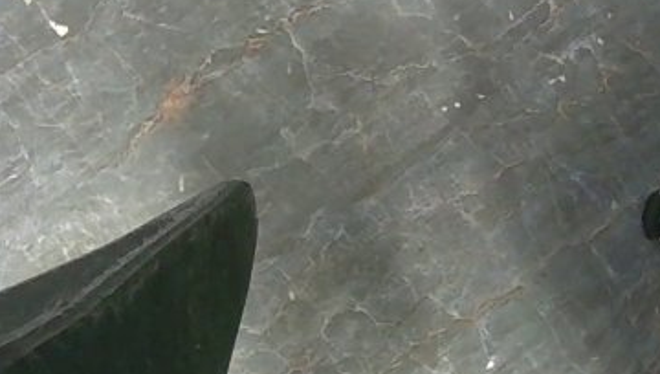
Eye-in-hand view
closer one? point column 541, row 142 / point column 220, row 318
Answer: point column 220, row 318
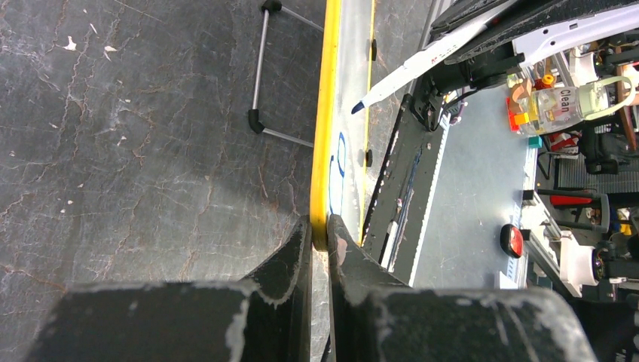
closer one? point column 426, row 108 / point column 62, row 65
Answer: point column 62, row 65
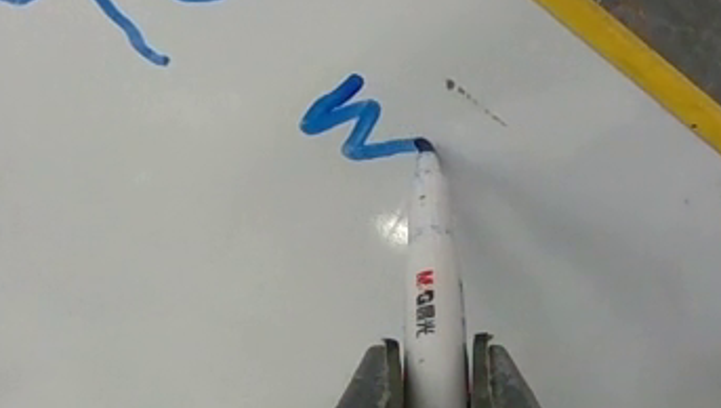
closer one? point column 333, row 236 / point column 671, row 247
Answer: point column 671, row 247
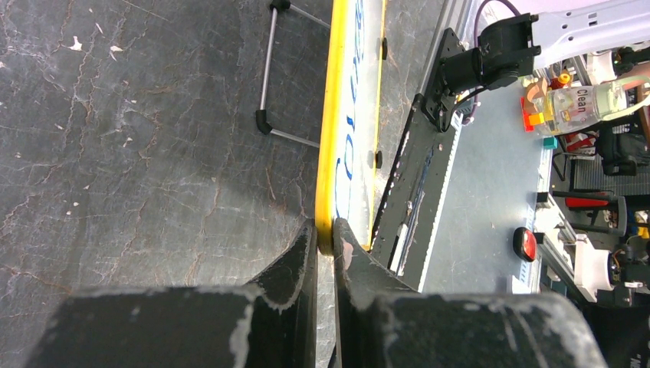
closer one? point column 619, row 124 / point column 110, row 18
Answer: point column 110, row 18
